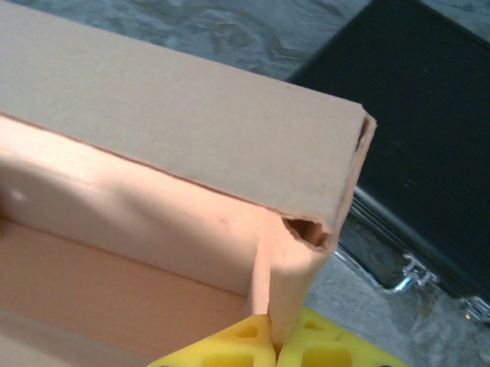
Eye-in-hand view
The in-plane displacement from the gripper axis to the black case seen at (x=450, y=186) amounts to 5.6 inches right and 1.1 inches down.
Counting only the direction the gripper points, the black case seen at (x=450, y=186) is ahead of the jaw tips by 6.8 inches.
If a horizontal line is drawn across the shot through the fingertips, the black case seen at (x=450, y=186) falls above it.
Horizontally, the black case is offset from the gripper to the right.
